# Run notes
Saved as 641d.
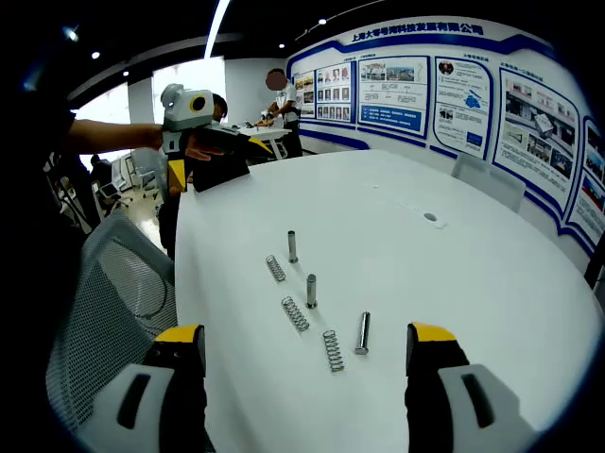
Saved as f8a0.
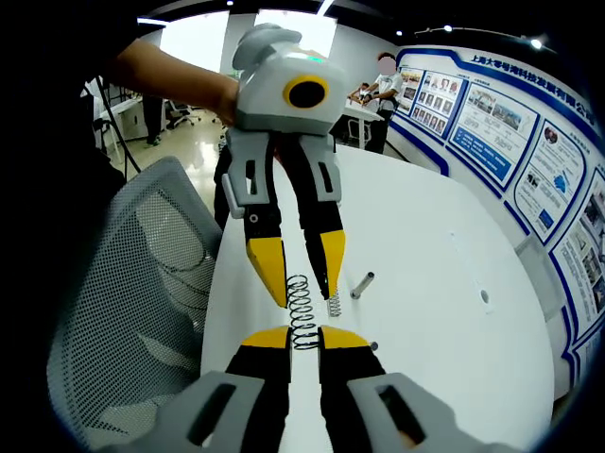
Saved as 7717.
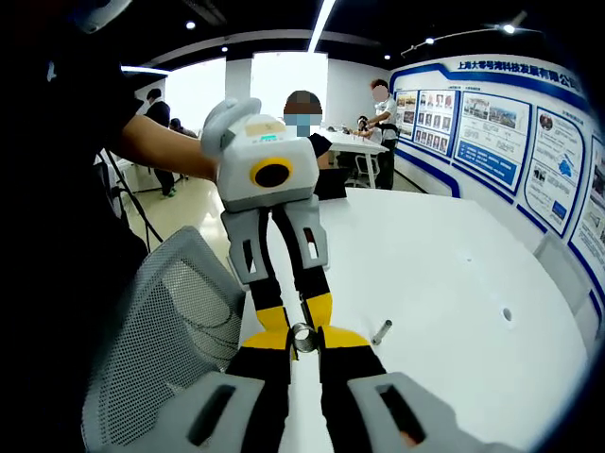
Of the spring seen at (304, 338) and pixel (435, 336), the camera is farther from pixel (435, 336).
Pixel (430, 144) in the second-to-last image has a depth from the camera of 99 in.
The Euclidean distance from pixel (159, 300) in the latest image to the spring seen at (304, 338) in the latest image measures 8 in.
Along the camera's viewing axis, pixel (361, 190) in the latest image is 32 in out.
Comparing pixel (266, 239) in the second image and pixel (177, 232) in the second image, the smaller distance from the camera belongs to pixel (266, 239) in the second image.
